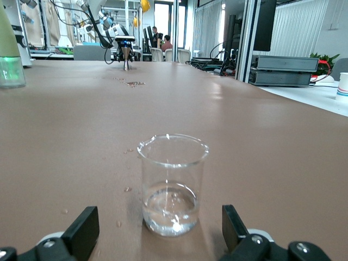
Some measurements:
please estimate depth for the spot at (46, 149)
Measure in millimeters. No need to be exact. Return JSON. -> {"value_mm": 265}
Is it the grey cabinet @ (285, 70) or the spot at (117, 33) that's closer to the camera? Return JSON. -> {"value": "grey cabinet @ (285, 70)"}
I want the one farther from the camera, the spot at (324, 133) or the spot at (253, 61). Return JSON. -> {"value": "spot at (253, 61)"}
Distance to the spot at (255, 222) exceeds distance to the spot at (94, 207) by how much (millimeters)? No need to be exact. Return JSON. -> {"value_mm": 26}
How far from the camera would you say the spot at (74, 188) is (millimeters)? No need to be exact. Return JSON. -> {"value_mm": 197}
